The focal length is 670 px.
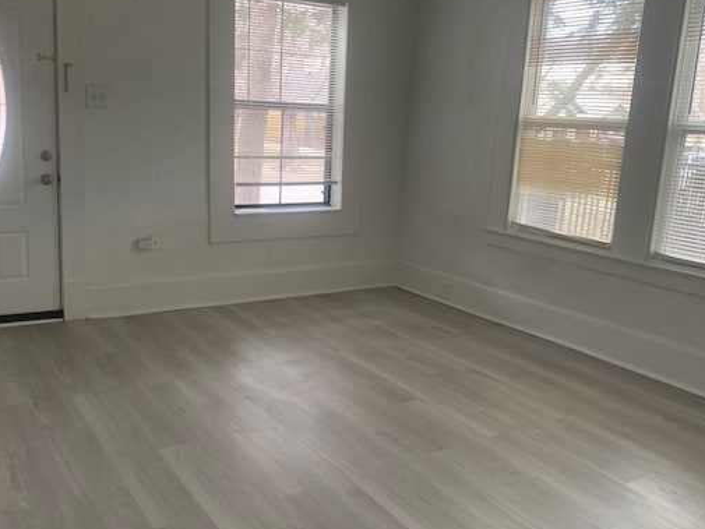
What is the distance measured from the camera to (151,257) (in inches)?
173

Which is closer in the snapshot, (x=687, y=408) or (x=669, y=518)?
(x=669, y=518)

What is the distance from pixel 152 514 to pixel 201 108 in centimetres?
285

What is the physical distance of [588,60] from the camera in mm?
3912

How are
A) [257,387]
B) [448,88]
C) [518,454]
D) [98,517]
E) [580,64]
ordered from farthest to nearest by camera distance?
[448,88], [580,64], [257,387], [518,454], [98,517]

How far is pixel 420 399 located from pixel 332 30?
285 cm

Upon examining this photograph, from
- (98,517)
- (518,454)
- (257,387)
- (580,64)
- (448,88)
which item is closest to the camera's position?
(98,517)

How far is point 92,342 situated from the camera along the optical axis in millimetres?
3782

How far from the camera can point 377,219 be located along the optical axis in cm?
532

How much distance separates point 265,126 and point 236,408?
2278mm

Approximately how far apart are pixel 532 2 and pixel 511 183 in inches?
45.2

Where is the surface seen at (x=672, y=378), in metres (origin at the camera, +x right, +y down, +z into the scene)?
(1.71, 0.61, 3.65)

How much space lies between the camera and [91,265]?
165 inches

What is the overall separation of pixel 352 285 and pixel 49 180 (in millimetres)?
2373

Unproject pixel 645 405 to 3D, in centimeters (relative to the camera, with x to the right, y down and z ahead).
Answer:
(144, 69, 335)

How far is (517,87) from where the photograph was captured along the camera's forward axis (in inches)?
171

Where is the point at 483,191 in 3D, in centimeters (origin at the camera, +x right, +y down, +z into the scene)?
(91, -51, 467)

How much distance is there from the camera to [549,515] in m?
2.36

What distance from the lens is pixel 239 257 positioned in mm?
4734

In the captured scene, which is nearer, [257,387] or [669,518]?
[669,518]

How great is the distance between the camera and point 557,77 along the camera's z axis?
411cm

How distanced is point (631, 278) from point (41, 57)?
3604 mm

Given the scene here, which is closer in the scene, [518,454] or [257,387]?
[518,454]
